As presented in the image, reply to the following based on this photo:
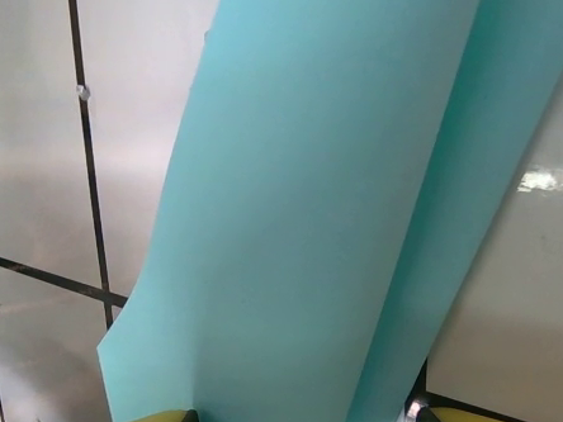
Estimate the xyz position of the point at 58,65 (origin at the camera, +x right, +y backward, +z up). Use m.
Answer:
(-0.063, -0.147, 0.041)

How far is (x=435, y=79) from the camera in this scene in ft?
0.226

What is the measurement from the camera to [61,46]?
14.5cm

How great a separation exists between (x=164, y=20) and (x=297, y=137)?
0.057m

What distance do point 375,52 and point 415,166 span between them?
1.7 centimetres

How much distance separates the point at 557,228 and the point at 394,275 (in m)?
0.025

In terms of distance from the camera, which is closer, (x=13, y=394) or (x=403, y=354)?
(x=403, y=354)

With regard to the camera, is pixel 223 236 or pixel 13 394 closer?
pixel 223 236

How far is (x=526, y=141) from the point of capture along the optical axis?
2.82 inches

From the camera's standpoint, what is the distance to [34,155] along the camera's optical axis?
0.540ft

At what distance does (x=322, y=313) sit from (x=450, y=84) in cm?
4.0

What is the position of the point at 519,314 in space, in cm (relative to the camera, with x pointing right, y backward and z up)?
(3.7, -7.6, -1.6)

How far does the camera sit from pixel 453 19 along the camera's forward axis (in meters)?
0.067

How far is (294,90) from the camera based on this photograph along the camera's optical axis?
0.256 ft

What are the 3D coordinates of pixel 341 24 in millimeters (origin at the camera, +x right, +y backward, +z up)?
(9, -72, 26)

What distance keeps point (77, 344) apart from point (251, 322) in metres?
0.105

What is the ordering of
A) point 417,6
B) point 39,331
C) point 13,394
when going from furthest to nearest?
point 13,394, point 39,331, point 417,6

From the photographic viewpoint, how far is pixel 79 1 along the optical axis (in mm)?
136

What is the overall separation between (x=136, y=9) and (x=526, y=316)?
10.7 centimetres

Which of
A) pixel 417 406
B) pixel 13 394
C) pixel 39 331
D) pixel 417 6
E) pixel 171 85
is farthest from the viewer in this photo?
pixel 13 394

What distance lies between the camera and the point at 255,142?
0.084 m

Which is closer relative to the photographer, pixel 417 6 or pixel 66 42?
pixel 417 6

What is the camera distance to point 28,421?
0.683ft
